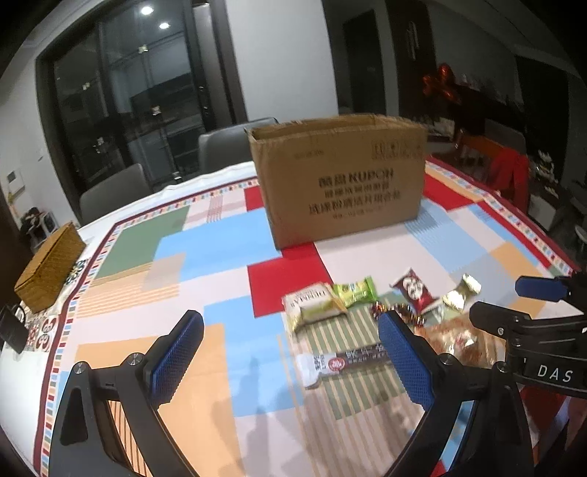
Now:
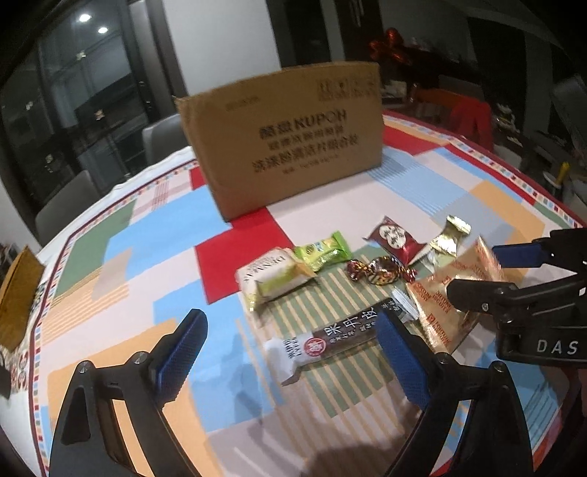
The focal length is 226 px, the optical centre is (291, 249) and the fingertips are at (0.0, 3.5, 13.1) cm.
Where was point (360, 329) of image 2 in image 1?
[372, 357]
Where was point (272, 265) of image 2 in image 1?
[315, 297]
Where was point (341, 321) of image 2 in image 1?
[359, 349]
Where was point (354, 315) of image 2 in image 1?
[370, 346]
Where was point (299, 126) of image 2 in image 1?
[352, 179]
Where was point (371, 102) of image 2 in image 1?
[416, 164]
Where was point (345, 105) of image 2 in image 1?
[393, 164]
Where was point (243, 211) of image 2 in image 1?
[294, 243]
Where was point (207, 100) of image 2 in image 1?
[279, 147]
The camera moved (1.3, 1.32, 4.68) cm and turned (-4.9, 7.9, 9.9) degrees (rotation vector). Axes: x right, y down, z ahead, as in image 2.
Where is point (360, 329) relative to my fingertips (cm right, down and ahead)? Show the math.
In image 1: (372, 357)
Lens distortion: too large to triangulate
Depth ≈ 13.4 cm
Right of the camera ≈ 4.4 cm
Down from the camera ≈ 5.2 cm
Offset = (right, down, depth) - fingertips = (4.4, 5.2, 13.4) - (0.0, 3.5, 13.1) = (4.4, 1.7, 0.3) cm
Between the fingers? maybe
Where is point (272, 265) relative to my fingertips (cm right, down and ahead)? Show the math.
In image 1: (315, 297)
Lens distortion: small
With the camera's turn undone = (315, 297) rotated by (4.9, -7.9, -9.9) degrees = (290, 275)
Parallax in x = 290 - 272 = 18 px
Pixels from centre = 290 - 291 = -1 px
Depth = (focal length × move right - pixels from centre × move ahead) / parallax = (226 × 1.3 - (-1) × 4.68) / 18 = (293.8 - (-4.68)) / 18 = 298.48 / 18 = 16.6 cm
Right of the camera = (x - centre x) × depth / focal length = (272 - 291) × 16.6 / 226 = -1.4 cm
Down from the camera = (y - centre y) × depth / focal length = (265 - 249) × 16.6 / 226 = 1.2 cm
Offset = (right, down, depth) - fingertips = (-1.4, 1.2, 16.6) - (0.0, 3.5, 13.1) = (-1.4, -2.3, 3.5) cm
Between the fingers? no
